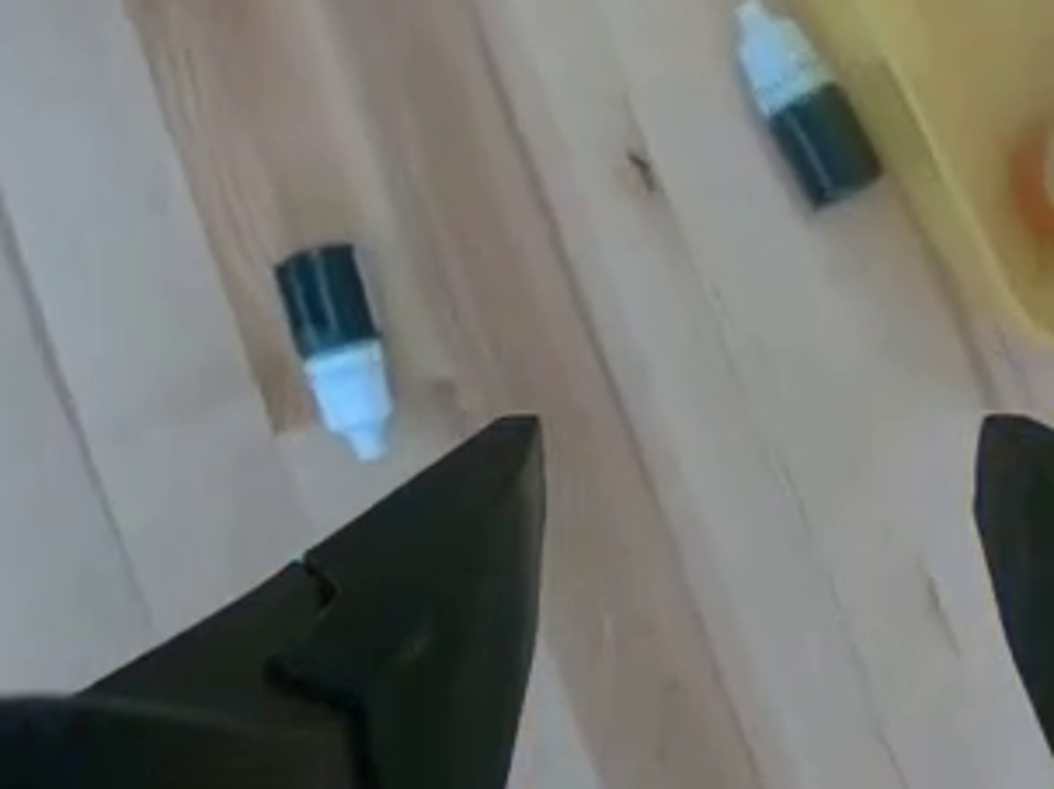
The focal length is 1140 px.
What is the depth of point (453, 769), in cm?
7.7
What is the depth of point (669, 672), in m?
0.258
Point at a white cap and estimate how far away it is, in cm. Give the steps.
Position in the image: (346, 373)
Edges: (340, 348), (368, 459)
Apparent size = √((368 - 340)² + (459 - 348)²) = 114 px
Physical size ≈ 2.6 cm
Distance = focal length · physical size / apparent size = 1140 · 2.6 / 114 = 26.0 cm
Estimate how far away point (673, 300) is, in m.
0.260
